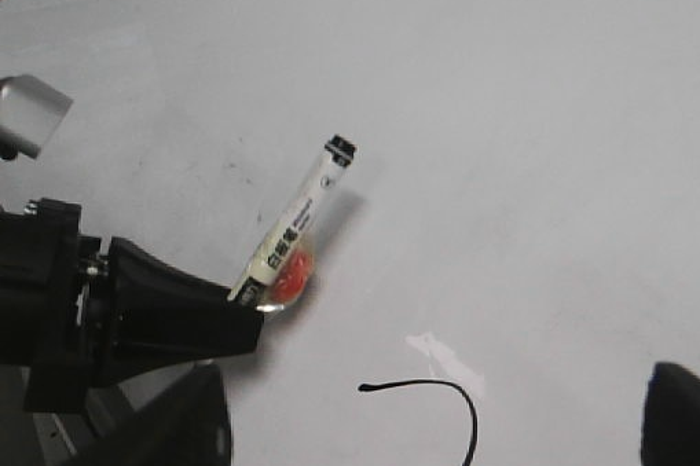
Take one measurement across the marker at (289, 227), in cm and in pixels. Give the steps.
Real size ≈ 9.4 cm
Opposite edges: (240, 303), (347, 140)
Size in the image = √((347 − 240)² + (303 − 140)²) = 195 px
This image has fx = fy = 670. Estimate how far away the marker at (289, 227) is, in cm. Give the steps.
Depth = focal length × real size ÷ size in the image = 670 × 9.4 ÷ 195 = 32.3 cm
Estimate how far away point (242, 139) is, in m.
0.43
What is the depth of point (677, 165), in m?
0.28
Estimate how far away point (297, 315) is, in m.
0.35
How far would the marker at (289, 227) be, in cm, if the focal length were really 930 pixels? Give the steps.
Depth = focal length × real size ÷ size in the image = 930 × 9.4 ÷ 195 = 44.8 cm
